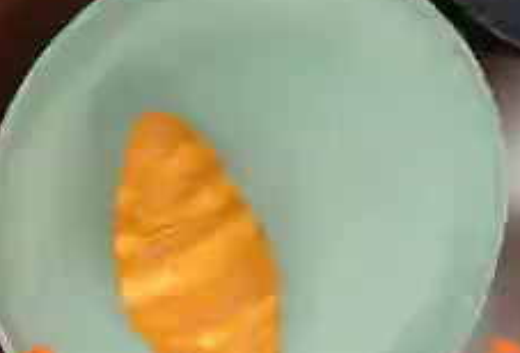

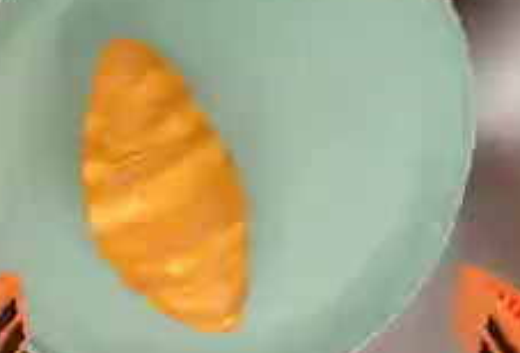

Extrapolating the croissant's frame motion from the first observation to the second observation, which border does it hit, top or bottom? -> top
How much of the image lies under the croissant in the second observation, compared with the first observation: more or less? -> more
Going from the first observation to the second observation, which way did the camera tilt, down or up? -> down
